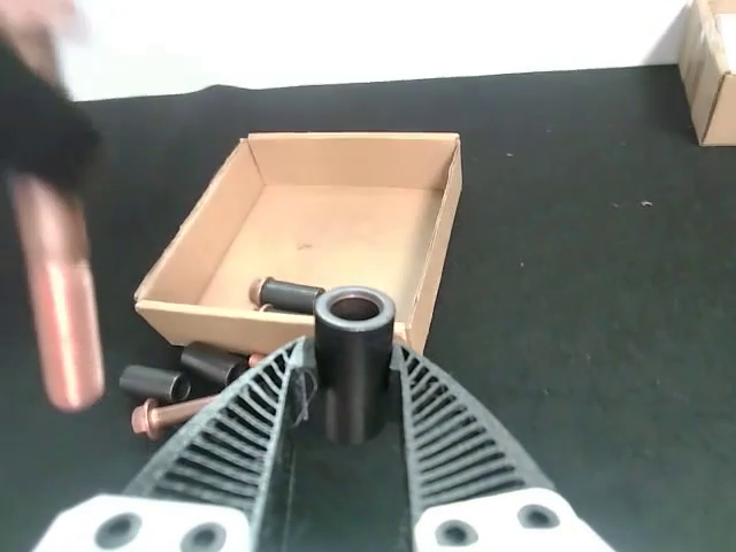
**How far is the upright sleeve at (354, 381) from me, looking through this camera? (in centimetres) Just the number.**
12.7

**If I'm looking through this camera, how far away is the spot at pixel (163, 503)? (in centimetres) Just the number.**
7.6

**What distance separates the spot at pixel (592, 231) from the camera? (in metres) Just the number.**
0.323

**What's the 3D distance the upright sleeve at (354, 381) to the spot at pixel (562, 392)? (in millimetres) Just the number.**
161

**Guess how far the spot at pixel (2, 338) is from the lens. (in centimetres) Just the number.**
35.6

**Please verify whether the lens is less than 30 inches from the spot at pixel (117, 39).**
Yes.

